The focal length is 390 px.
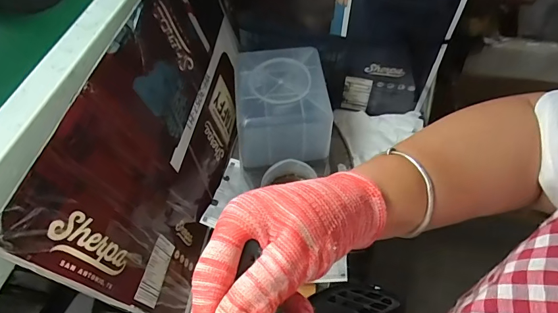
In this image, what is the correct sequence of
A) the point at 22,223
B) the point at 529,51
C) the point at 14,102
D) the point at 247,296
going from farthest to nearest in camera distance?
the point at 529,51, the point at 14,102, the point at 22,223, the point at 247,296

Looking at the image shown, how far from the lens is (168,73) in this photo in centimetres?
49.5

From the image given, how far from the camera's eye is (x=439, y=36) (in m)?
0.58

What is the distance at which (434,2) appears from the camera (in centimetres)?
54.2

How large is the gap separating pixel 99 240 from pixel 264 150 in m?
0.26

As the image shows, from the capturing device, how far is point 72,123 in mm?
357

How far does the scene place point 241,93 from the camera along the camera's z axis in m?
0.56

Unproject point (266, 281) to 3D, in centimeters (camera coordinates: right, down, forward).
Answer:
(-0.6, 6.2, 19.4)

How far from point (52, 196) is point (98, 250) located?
0.08 metres

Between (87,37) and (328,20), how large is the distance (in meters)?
0.37

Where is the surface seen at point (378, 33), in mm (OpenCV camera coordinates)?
(147, -183, 577)

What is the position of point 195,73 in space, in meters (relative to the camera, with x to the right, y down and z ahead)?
(-0.120, -0.119, 0.560)

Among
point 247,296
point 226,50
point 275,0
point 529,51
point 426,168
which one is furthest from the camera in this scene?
point 529,51

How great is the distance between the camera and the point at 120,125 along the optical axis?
41.5 cm

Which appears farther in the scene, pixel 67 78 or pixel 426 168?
pixel 67 78

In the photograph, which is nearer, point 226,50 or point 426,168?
point 426,168

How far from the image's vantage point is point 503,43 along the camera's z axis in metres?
1.20

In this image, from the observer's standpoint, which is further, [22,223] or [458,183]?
[22,223]

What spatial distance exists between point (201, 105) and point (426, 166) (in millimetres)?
387

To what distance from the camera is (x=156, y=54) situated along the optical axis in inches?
18.31

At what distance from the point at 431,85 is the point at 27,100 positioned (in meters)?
0.57

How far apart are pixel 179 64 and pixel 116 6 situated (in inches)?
4.15

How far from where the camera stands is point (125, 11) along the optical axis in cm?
43.5
